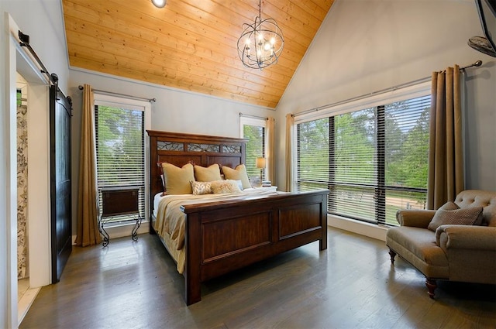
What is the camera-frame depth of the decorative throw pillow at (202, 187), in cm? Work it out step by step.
Edge pixels: (191, 187), (211, 187)
Real size parallel to the image plane ≈ 33.4 cm
Size in the image = 211 − 191 = 20 px
Focal length ≈ 210 px
Distance from the camera = focal length × real size / size in the image = 210 × 33.4 / 20 = 350.7 cm
